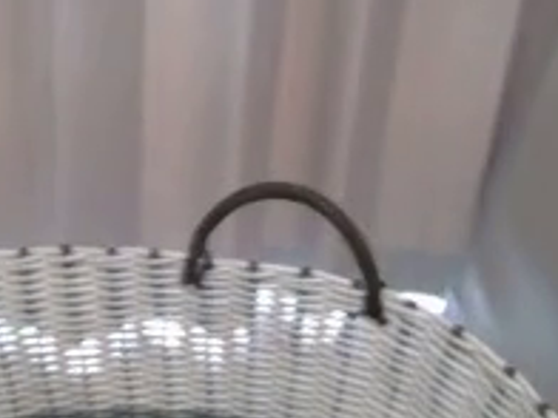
please estimate depth for the surface at (109, 280)
In meters, please. Answer: Its depth is about 0.706 m.
please estimate depth for the surface at (528, 280)
In meters, please. Answer: Its depth is about 1.385 m.
please estimate depth for the surface at (294, 89)
In meters, please. Answer: Its depth is about 1.277 m.
please estimate depth for the surface at (160, 379)
In meters, please. Answer: Its depth is about 0.741 m.
please estimate depth for the surface at (214, 356)
In meters, please. Answer: Its depth is about 0.728 m.
please estimate depth for the surface at (482, 146)
In meters, please. Answer: Its depth is about 1.420 m.
Give the depth of the surface at (72, 302) relative to the camera. In meters, please. Answer: 0.710 m, roughly.
